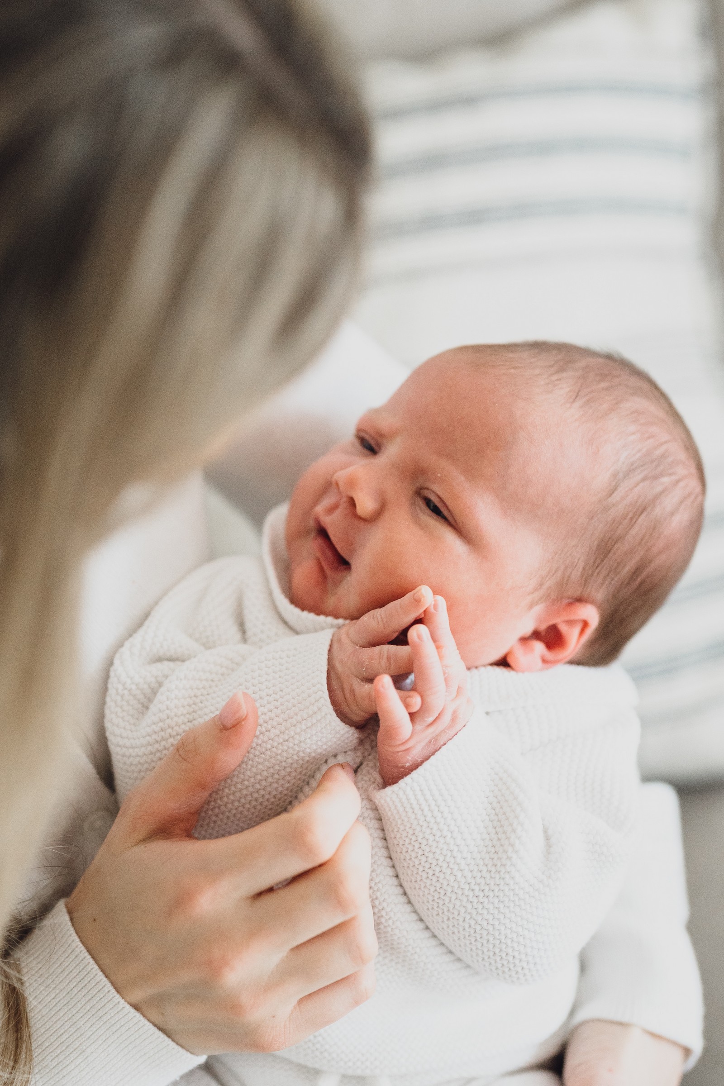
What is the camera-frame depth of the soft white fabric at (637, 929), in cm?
59.0
